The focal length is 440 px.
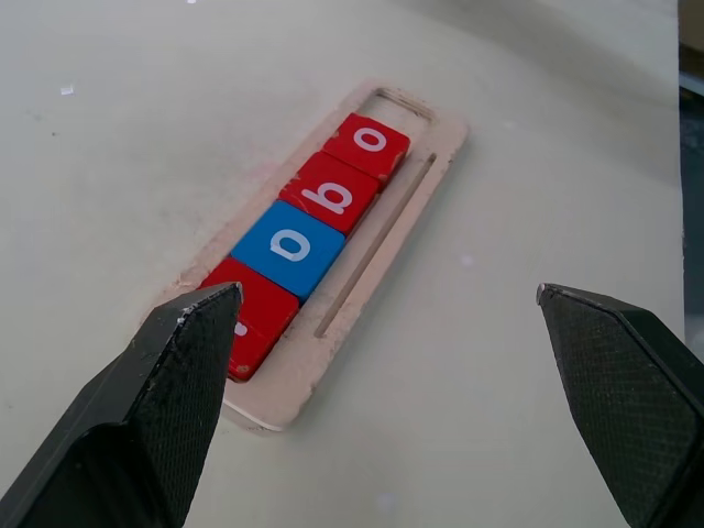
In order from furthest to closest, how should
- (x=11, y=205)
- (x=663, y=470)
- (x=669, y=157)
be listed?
(x=669, y=157) > (x=11, y=205) > (x=663, y=470)

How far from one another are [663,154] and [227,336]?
0.268 m

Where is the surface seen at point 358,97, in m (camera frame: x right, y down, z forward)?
(0.003, -0.084, 0.215)

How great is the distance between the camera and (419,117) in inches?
8.65

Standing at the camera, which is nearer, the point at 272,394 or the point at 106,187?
the point at 272,394

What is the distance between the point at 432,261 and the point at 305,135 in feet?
0.274

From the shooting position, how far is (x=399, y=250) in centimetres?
17.2

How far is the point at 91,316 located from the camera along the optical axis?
0.460 feet

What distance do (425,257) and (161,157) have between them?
117mm

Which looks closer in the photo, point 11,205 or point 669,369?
point 669,369

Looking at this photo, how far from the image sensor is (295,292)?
14.7 centimetres

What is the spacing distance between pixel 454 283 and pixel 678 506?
116 millimetres

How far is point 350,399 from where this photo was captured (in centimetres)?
14.2

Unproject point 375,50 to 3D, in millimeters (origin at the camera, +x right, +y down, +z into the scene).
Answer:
(14, -122, 243)

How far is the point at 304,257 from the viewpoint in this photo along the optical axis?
15.4 centimetres

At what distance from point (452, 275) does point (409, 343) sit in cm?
3.7

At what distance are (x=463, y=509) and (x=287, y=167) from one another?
0.141 metres

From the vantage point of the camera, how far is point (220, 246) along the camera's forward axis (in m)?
0.155

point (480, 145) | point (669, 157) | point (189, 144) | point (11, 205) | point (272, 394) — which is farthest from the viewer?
point (669, 157)

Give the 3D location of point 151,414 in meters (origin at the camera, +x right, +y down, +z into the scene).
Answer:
(-0.028, 0.021, 0.060)

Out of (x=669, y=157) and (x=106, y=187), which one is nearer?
(x=106, y=187)

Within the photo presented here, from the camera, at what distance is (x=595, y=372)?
0.080 m

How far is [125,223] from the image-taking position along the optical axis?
0.526ft
